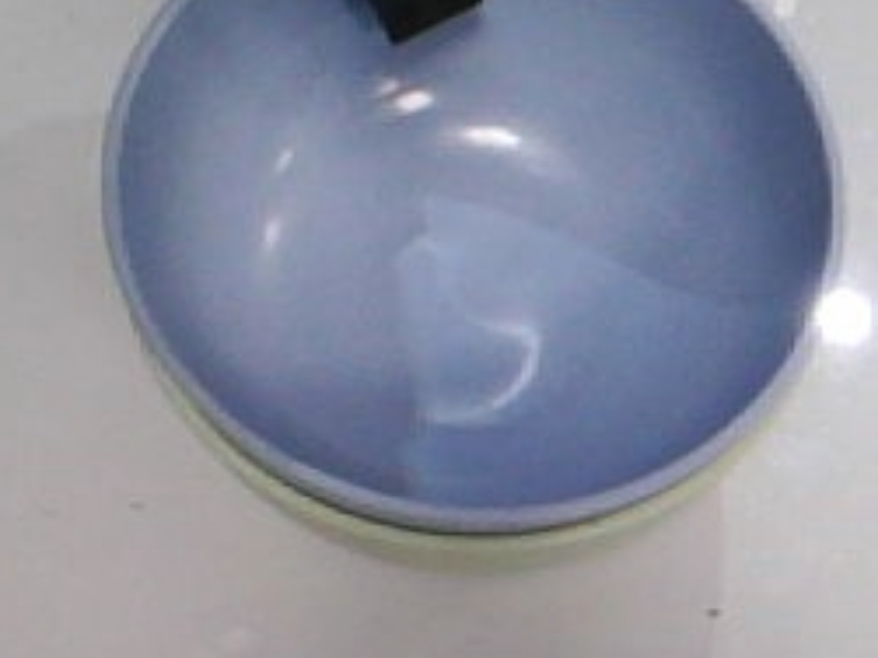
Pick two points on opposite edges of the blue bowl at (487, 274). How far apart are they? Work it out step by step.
Physical size ≈ 13.3 cm
Edges: (127, 296), (820, 126)
Size in pixels = √((820 - 127)² + (296 - 126)²) = 714 px
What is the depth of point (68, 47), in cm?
41.5
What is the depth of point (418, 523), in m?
0.300
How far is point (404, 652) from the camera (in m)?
0.352
